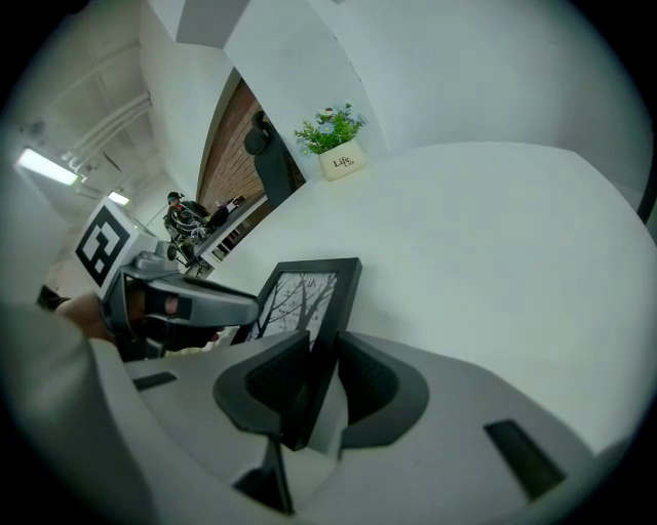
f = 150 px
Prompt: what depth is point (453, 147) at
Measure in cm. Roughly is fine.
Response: Around 25 centimetres.

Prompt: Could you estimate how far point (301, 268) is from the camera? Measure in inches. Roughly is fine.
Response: The camera is 7 inches from point (301, 268).

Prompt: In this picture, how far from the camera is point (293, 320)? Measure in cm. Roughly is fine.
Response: Depth: 14 centimetres.

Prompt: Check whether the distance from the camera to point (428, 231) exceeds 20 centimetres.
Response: Nope.

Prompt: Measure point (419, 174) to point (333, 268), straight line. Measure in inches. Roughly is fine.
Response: roughly 9 inches

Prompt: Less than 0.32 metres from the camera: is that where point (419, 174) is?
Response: Yep.

